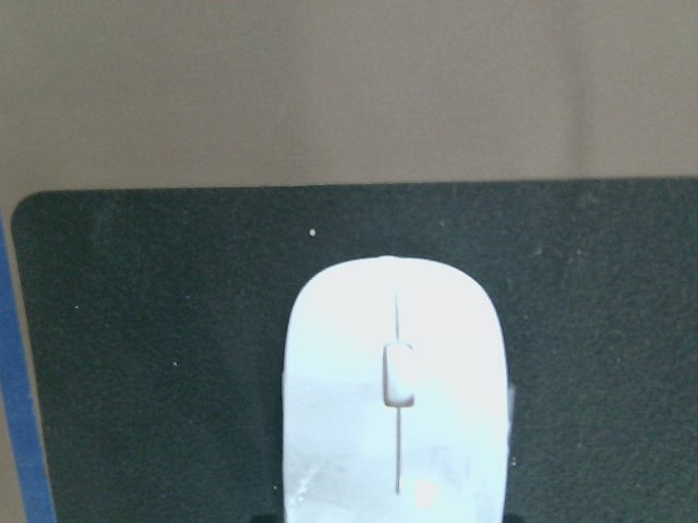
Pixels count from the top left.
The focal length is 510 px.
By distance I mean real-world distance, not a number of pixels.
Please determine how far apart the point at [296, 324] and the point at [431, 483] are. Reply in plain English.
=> The distance is about 5.8 cm.
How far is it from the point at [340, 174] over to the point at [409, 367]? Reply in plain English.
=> It's about 5.7 cm.
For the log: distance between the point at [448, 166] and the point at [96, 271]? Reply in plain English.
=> My estimate is 10.8 cm.
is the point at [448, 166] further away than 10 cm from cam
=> Yep
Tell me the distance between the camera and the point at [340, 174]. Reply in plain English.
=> Roughly 14.3 cm.
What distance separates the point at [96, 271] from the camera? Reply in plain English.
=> 15.1 cm, roughly.
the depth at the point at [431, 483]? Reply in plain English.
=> The depth is 14.0 cm.
